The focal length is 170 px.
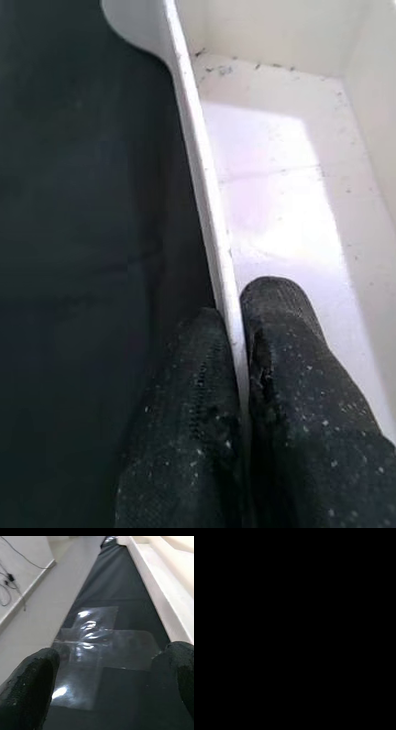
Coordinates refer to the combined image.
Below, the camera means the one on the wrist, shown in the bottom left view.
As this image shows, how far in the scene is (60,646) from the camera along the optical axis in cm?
21.4

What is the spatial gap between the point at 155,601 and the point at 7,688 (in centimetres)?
22.4

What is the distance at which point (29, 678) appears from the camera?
0.068m

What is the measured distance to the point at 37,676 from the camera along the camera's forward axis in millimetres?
72

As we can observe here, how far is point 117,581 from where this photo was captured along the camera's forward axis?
31.1 cm

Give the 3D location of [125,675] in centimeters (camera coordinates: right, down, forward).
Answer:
(2.8, 4.2, 17.0)

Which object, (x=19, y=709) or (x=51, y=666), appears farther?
(x=51, y=666)

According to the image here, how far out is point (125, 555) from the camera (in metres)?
0.384

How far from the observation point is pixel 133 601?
25.9 centimetres

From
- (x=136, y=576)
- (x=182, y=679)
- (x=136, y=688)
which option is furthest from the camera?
(x=136, y=576)

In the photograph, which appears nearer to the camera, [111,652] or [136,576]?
[111,652]

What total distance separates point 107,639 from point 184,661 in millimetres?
134

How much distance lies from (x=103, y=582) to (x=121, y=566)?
6.5 cm

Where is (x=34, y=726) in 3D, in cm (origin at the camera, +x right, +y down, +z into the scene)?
(-2.4, 3.5, 6.5)

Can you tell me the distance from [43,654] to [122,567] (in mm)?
303

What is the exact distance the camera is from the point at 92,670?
0.597ft

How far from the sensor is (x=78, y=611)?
26.2cm

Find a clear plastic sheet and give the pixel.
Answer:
(91, 646)
